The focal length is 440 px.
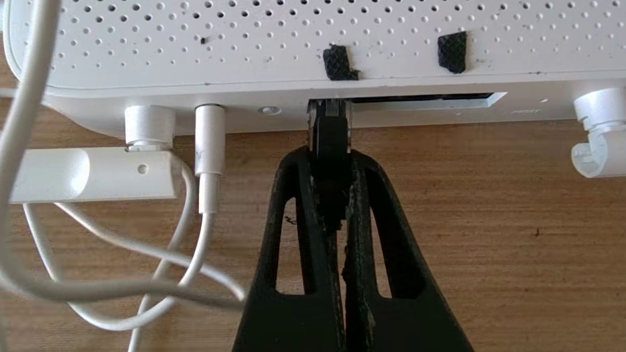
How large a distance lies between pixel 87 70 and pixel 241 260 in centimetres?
7.5

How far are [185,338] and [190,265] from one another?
26 mm

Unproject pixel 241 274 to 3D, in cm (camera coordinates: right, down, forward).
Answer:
(-2.4, 3.3, 14.4)

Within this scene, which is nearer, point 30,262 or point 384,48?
point 384,48

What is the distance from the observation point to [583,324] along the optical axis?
0.484 ft

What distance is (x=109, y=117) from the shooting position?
0.117 meters

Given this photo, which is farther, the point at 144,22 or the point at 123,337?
the point at 123,337

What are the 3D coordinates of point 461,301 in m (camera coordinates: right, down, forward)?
(0.049, 0.042, 0.148)

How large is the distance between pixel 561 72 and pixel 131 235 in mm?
136

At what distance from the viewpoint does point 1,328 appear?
0.443ft

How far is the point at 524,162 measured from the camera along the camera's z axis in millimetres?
158

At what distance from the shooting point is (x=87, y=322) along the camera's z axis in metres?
0.138

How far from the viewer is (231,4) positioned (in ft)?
0.365

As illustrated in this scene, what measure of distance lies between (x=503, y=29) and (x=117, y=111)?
102 millimetres

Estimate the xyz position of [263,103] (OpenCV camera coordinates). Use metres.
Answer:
(-0.014, -0.019, 0.118)

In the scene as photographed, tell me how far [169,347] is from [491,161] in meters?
0.126

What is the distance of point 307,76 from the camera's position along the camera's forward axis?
0.109m

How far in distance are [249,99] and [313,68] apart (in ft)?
0.061

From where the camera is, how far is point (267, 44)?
0.109 meters

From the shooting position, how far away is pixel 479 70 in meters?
0.112
